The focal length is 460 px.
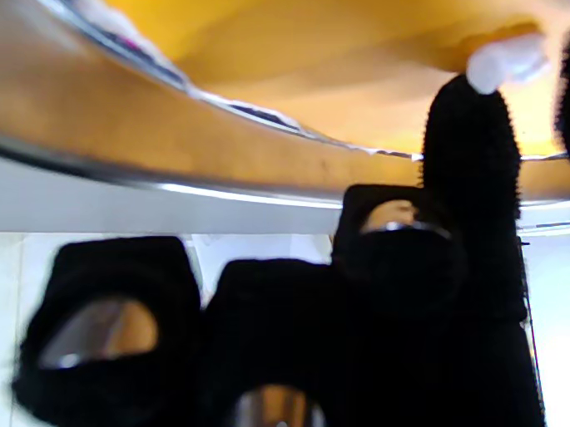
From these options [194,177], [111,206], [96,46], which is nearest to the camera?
[96,46]

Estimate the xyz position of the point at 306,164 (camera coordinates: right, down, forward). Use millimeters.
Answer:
(6, -14, 124)

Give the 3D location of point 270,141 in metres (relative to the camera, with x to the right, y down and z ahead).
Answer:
(-0.003, -0.018, 0.113)

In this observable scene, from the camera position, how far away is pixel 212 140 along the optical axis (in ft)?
0.32

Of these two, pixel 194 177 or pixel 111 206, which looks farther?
pixel 111 206

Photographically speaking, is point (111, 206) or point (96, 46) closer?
point (96, 46)

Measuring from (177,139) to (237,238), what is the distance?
18.89 inches

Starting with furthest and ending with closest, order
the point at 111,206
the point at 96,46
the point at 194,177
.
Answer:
the point at 111,206
the point at 194,177
the point at 96,46

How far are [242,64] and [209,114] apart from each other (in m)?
0.02

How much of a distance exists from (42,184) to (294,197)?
0.413ft

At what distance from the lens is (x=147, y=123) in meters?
0.08

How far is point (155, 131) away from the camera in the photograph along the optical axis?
3.24 inches

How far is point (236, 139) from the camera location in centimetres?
10.3

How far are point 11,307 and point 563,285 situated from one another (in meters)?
3.50

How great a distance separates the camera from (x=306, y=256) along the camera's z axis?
0.69 m

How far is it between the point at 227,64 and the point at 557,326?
11.873ft

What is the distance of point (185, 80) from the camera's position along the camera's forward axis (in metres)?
0.09

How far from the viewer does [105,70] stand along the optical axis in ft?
0.23

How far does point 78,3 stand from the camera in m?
0.06

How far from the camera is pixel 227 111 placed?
0.329 feet

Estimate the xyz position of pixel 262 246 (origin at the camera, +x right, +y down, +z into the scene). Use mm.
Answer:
(-27, 41, 603)

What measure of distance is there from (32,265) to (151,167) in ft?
1.18
